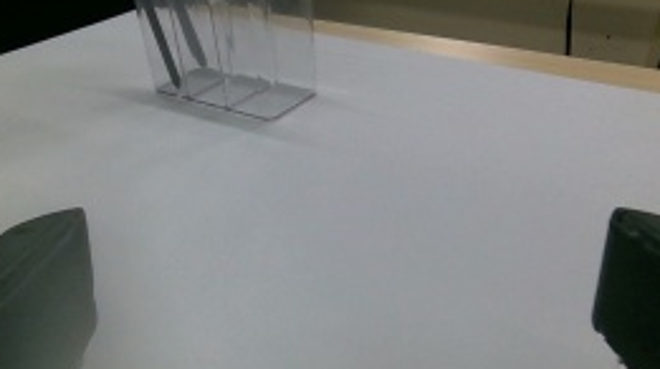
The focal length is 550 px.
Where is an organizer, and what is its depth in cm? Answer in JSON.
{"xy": [223, 6], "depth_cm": 35.4}
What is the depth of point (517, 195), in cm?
28.4
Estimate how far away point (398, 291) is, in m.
0.233
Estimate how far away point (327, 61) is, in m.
0.472
